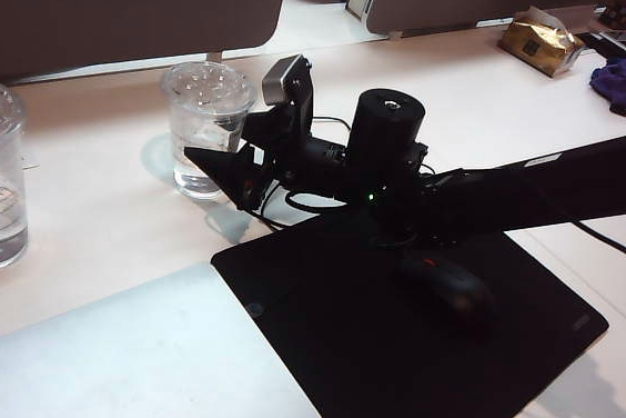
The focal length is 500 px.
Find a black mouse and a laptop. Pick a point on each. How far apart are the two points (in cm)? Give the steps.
Black mouse: at (462, 296), depth ≈ 50.8 cm
Laptop: at (87, 408), depth ≈ 36.9 cm
Gap in the image plane ≈ 33.1 cm
Depth gap = 50.8 - 36.9 = 13.9 cm
Total distance = √(gap in the image plane² + depth gap²) = √(33.1² + 13.9²) = 35.9 cm
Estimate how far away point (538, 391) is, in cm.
48.6
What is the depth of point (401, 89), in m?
0.854
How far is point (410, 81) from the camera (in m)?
0.881
